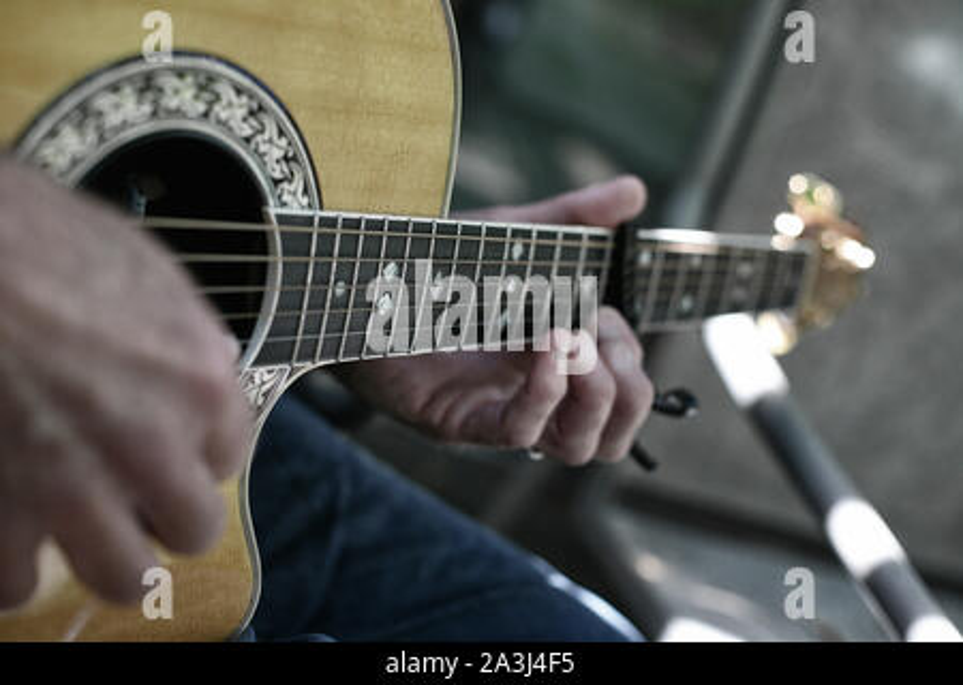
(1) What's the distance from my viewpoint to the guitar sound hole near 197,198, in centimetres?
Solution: The guitar sound hole near 197,198 sits about 74.0cm away.
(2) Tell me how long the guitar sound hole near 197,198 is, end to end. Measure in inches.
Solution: Probably 3.7in.
